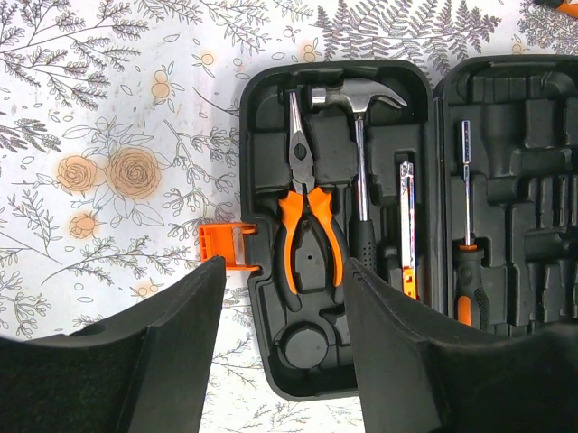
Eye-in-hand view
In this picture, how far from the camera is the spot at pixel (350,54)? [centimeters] 27.6 centimeters
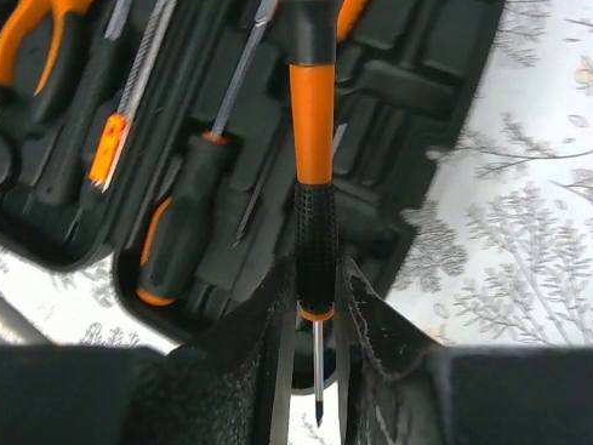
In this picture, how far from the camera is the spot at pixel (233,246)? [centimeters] 26.2 centimeters
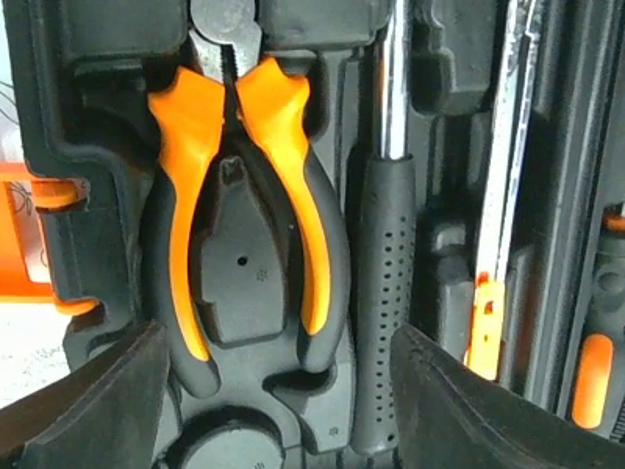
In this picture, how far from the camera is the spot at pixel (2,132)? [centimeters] 15.6 centimeters
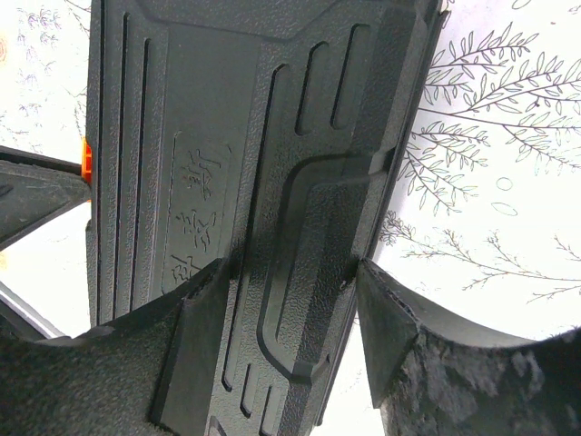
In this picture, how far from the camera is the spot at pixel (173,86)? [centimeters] 14.0 centimeters
